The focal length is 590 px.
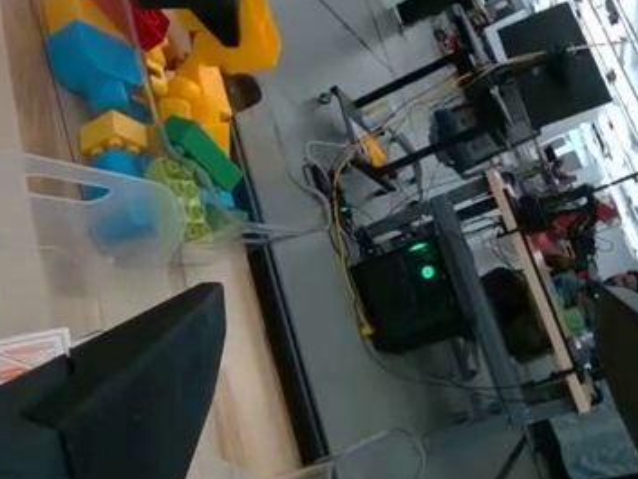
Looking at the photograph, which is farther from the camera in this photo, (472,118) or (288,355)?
(472,118)

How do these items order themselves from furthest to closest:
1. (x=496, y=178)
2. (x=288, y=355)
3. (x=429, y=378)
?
1. (x=429, y=378)
2. (x=496, y=178)
3. (x=288, y=355)

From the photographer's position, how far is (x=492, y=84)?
122.98 inches

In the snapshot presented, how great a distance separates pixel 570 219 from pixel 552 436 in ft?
10.526

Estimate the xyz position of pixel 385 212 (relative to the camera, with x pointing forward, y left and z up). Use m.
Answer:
(3.862, -0.448, 0.182)

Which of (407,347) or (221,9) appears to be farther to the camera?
(407,347)

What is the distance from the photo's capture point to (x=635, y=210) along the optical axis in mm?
3999

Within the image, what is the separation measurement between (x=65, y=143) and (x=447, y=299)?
8.878 ft

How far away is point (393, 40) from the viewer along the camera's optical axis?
16.860ft

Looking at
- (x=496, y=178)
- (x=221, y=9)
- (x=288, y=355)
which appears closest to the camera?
(x=221, y=9)

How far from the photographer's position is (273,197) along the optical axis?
269.9 cm

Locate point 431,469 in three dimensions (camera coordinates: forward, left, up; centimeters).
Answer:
(311.6, -59.5, -120.4)

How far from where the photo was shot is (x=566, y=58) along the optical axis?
9.996 feet

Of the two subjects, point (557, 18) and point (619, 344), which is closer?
point (619, 344)

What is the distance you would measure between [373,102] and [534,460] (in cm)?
338.0

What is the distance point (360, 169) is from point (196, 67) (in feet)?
10.437

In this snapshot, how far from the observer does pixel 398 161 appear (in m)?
3.698

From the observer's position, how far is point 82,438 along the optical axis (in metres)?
0.065

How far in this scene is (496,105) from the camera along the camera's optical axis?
3.195 meters

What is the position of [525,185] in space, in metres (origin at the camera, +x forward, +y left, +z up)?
(3.304, -1.191, 0.313)

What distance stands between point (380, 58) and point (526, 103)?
2.181 meters

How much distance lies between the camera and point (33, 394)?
6.7 centimetres

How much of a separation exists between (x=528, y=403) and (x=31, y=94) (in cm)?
305.3
